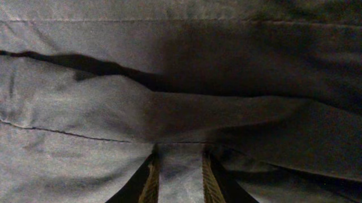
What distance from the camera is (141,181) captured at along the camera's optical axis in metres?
0.065

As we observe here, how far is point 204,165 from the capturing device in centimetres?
8.3

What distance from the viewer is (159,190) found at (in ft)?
0.328

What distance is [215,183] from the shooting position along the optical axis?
6.7cm

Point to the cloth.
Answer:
[181, 113]

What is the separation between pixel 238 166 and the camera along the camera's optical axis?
87 mm

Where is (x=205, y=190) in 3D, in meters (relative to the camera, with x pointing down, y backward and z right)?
(0.042, -0.085, 0.013)

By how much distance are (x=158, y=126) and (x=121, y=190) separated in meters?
0.030

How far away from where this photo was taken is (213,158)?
3.26 inches

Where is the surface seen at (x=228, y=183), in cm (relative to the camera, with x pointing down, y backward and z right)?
(2.9, -6.3, 1.7)

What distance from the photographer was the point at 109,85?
0.077 m

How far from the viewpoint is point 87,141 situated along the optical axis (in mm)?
90
